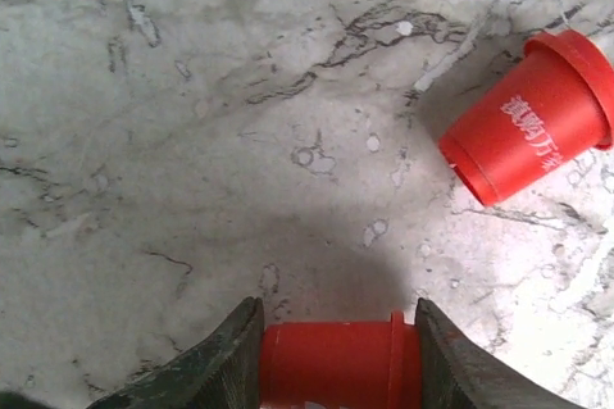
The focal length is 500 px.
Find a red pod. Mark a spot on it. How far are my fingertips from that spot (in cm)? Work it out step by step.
Where the fingertips would meet: pixel (328, 309), depth ≈ 15.0 cm
Red pod: pixel (559, 105), depth ≈ 12.2 cm
Ahead = object depth - fingertip depth = 12.2 - 15.0 = -2.8 cm
Right of the fingertips ≈ 5.8 cm
Down from the fingertips ≈ -5.3 cm
Straight-line distance = √(ahead² + right² + down²) = √((-2.8)² + 5.8² + (-5.3)²) = 8.3 cm
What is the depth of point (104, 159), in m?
0.140
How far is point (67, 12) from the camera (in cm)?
13.3
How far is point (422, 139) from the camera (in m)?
0.150
